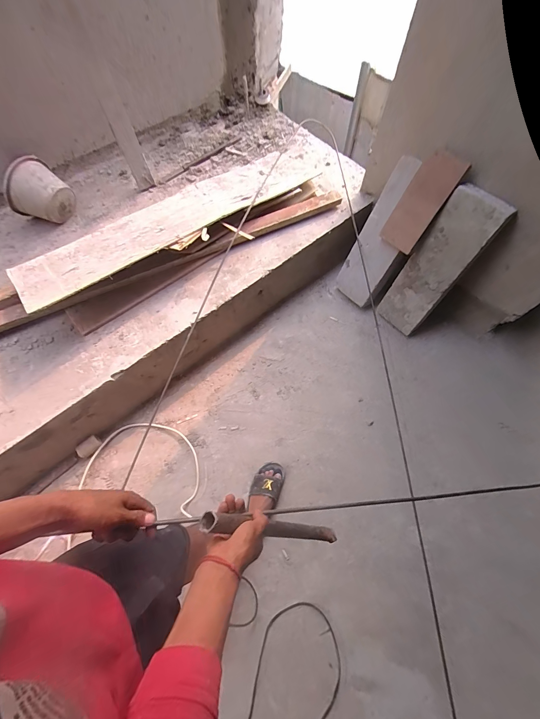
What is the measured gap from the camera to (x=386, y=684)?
96.0 cm

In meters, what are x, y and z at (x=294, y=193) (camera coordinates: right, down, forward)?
(0.103, -0.709, 1.301)

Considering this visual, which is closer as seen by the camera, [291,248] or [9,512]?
[9,512]

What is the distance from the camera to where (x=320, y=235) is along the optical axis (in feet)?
4.317

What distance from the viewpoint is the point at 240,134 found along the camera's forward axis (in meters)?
1.526

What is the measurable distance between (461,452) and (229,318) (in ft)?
3.523

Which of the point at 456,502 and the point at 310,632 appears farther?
the point at 456,502

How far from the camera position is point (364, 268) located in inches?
52.82

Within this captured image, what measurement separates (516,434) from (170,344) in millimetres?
1415

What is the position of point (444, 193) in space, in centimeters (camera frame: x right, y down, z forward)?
(59.4, -56.7, 103.9)

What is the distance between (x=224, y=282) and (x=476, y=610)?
1479mm

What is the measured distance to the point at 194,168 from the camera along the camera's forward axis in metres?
1.479

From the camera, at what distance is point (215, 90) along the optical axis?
145.3 cm

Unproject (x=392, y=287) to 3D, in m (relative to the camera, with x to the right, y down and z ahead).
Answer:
(0.542, -0.316, 1.345)

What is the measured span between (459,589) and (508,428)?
63.4 cm

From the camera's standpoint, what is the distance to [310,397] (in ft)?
4.349

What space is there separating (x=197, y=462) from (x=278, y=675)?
70.5 cm

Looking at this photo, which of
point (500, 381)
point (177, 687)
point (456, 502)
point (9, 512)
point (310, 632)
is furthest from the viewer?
point (500, 381)

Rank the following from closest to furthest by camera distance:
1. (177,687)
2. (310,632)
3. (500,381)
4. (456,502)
1. (177,687)
2. (310,632)
3. (456,502)
4. (500,381)

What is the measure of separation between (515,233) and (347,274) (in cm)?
61.4

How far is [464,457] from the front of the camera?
118.5cm

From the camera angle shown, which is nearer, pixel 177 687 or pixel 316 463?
pixel 177 687

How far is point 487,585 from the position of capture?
1.051 meters
